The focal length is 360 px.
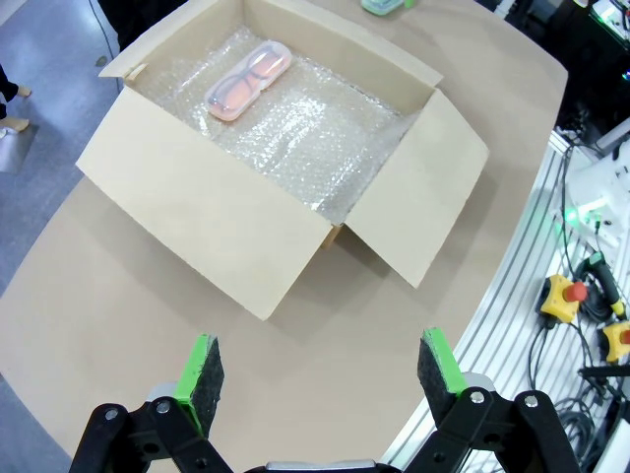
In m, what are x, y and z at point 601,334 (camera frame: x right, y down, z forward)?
(0.696, 0.224, 0.641)

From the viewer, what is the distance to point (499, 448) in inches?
3.52

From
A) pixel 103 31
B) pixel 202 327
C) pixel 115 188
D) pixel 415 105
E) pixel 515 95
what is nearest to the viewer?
pixel 115 188

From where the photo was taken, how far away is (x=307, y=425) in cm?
42.1

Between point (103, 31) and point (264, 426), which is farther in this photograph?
point (103, 31)

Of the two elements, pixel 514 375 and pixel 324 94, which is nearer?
pixel 324 94

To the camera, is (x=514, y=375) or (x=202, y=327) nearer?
(x=202, y=327)

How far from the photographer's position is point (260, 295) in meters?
0.382

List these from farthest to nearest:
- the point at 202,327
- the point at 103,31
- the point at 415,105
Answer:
the point at 103,31, the point at 415,105, the point at 202,327

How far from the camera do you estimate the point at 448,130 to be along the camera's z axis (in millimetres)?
442

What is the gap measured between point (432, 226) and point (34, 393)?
0.619m

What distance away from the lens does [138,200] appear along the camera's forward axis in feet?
1.303

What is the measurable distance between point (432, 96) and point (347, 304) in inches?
11.95

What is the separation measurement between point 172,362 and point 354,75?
1.637 ft

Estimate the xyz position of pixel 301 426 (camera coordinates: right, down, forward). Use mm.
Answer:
(-16, 239, 420)

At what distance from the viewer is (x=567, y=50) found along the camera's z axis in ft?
4.366

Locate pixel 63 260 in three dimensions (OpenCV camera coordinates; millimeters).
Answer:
(-373, 28, 439)

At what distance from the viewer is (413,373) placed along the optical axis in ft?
1.476

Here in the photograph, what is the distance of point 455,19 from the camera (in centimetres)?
63.7

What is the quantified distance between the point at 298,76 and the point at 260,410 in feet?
1.656

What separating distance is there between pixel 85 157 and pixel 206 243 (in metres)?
0.225

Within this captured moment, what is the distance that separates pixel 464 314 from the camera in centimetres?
47.7

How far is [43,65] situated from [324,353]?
2282 millimetres
